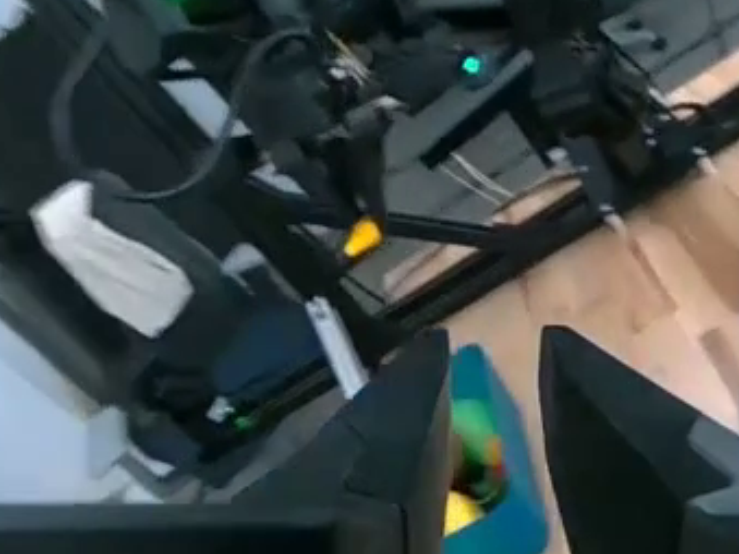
Question: What's the straight distance from pixel (591, 546) over to pixel (624, 79)? Answer in cm.
Answer: Around 68.5 cm

Question: closer to camera: pixel (5, 391) or pixel (243, 446)?
Answer: Pixel (243, 446)

Question: Tell me how far into the scene pixel (624, 79) sits, measured from the camera. Answer in cm.
Answer: Around 68.3 cm

